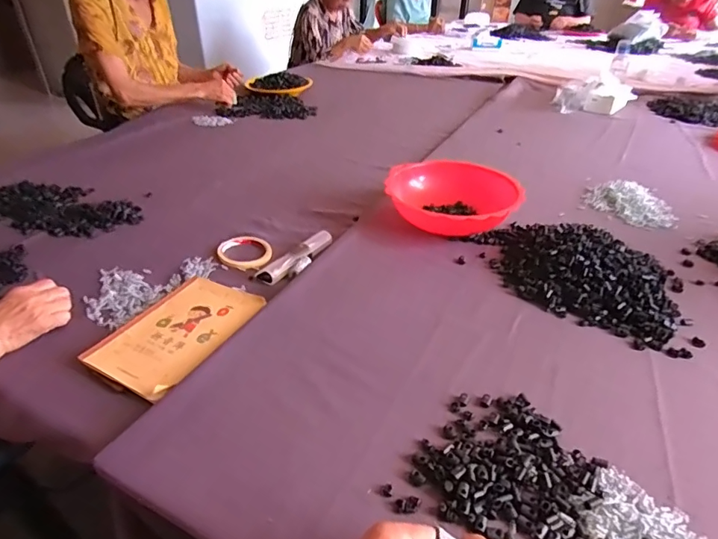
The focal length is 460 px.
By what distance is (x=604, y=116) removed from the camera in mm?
1544

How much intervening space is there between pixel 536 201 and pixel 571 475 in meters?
0.66

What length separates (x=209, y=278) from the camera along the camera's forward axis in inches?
30.42

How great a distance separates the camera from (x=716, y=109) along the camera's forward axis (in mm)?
1532

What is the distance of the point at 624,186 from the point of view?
40.23 inches

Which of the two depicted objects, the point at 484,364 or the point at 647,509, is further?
the point at 484,364

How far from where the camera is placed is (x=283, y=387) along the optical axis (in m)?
0.54

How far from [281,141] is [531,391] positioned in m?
1.08

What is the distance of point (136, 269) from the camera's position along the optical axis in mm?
773

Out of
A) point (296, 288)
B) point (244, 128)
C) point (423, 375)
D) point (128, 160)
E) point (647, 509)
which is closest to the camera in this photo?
point (647, 509)

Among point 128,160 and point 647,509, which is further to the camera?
point 128,160

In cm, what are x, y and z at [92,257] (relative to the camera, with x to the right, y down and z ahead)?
(-45.8, -2.0, 79.3)

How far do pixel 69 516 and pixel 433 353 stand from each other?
72.8cm

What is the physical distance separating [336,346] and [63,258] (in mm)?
532

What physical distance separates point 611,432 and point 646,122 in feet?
4.50

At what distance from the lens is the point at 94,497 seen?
2.773 feet

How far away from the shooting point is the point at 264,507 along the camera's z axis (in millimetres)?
424

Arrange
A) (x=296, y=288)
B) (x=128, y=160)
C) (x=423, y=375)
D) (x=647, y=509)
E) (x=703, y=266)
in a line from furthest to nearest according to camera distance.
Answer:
(x=128, y=160) > (x=703, y=266) > (x=296, y=288) > (x=423, y=375) > (x=647, y=509)

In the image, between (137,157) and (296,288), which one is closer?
(296,288)

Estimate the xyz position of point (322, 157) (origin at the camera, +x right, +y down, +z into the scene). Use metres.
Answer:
(-0.102, -0.316, 1.307)

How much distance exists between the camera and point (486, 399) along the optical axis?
1.766 ft

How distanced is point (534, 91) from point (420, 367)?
150.3 cm

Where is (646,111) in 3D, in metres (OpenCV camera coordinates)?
(1.023, -0.561, 1.642)
